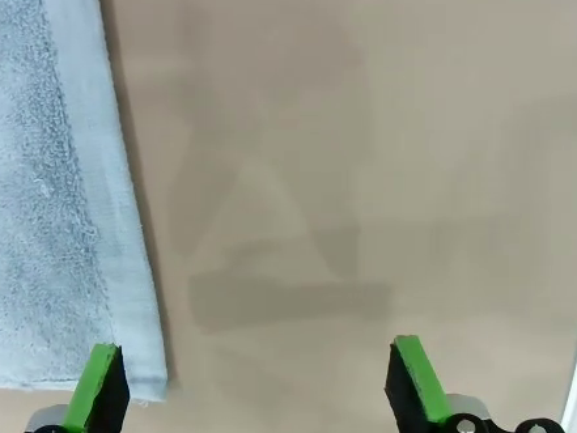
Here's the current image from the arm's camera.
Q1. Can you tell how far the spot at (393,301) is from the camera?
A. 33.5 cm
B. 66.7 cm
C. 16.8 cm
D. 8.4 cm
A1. C

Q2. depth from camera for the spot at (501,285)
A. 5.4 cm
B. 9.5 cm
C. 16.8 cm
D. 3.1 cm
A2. C

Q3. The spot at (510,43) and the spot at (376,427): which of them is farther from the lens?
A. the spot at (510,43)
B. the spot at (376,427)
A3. B

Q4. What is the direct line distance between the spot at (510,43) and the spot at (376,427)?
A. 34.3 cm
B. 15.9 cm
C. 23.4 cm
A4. B

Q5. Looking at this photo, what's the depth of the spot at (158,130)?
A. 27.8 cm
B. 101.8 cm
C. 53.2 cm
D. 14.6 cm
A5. D

